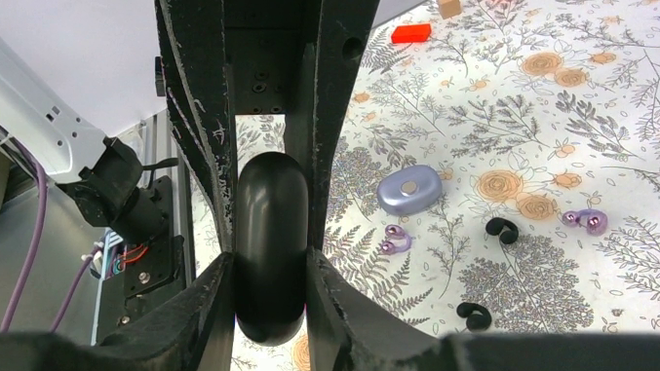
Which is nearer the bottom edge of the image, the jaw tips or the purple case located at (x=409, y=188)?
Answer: the jaw tips
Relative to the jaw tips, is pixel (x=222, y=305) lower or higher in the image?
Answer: lower
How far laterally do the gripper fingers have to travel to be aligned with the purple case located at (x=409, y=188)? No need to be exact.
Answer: right 14 centimetres
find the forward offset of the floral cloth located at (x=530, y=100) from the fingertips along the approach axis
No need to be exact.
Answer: approximately 30 centimetres
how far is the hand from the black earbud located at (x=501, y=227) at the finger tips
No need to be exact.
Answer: approximately 30 centimetres
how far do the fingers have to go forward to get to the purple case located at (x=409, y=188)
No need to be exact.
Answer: approximately 20 centimetres
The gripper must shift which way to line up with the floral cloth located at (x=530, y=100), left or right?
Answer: right
